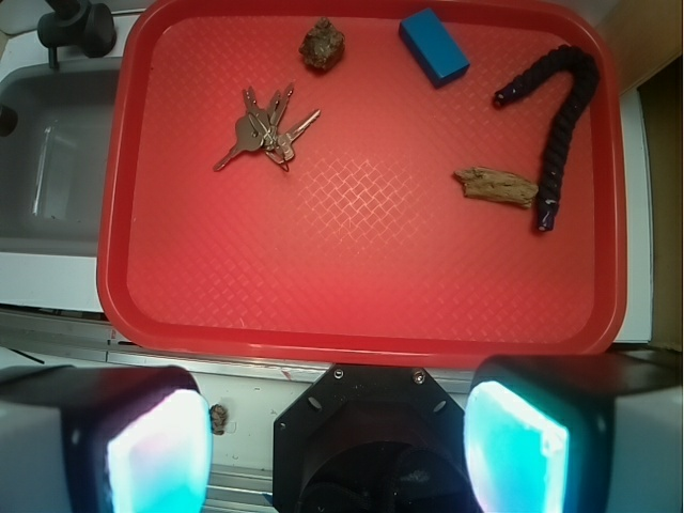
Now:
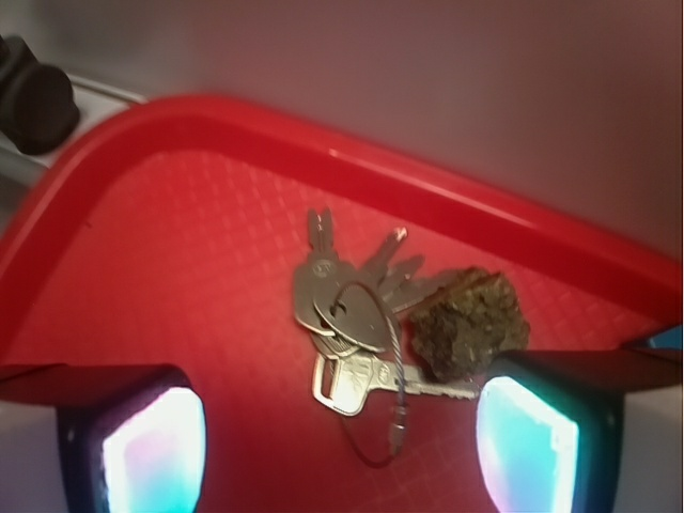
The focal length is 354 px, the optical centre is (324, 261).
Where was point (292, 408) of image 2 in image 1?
[266, 103]
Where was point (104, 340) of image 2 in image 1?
[182, 107]
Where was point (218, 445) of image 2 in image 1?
[242, 125]
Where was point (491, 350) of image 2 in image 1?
[328, 45]
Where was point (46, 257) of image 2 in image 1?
[141, 85]
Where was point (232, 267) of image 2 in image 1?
[223, 62]
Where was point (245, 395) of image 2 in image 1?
[246, 105]
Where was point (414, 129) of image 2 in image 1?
out of view
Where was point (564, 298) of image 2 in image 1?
[370, 27]
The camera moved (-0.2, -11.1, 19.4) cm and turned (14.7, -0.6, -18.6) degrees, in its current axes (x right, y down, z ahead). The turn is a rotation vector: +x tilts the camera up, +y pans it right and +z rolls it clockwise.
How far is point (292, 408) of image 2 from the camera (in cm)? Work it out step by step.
In image 1: (266, 103)
Lens distortion: small
Without the rotation = (266, 103) rotated by (-14.7, 0.6, 18.6) degrees = (309, 193)
Disparity in y = 193 − 408 = -215 px
Pixels from centre = 193 − 261 = -68 px
Depth = (focal length × move down − pixels from centre × move ahead) / disparity = (354 × (-11.1) − (-68) × 19.4) / (-215) = (-3929.4 − (-1319.2)) / (-215) = -2610.2 / (-215) = 12.1 cm
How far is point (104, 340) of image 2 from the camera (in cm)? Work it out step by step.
In image 1: (182, 107)
Lens distortion: too large to triangulate
Estimated depth ≈ 12.2 cm
